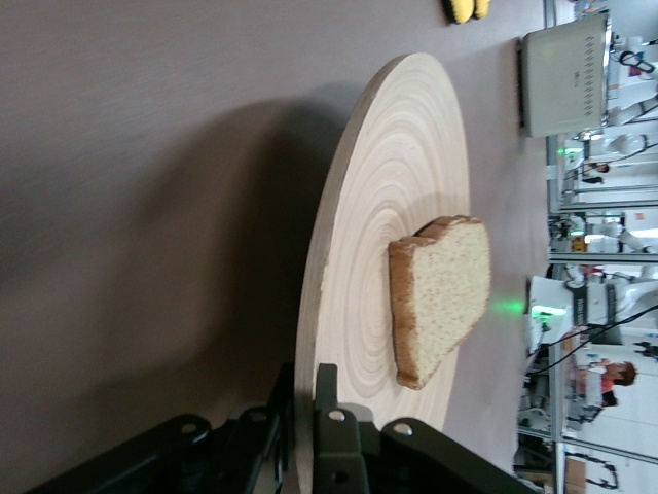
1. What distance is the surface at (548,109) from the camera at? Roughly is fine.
That's 38 inches.
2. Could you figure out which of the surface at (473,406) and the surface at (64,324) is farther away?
Farther: the surface at (473,406)
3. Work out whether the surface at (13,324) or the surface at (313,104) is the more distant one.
I'd go with the surface at (313,104).
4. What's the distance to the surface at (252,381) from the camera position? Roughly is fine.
About 8 inches.
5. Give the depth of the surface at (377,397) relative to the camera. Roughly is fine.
10 inches, roughly.
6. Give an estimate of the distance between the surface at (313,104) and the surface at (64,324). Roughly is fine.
About 7 inches apart.
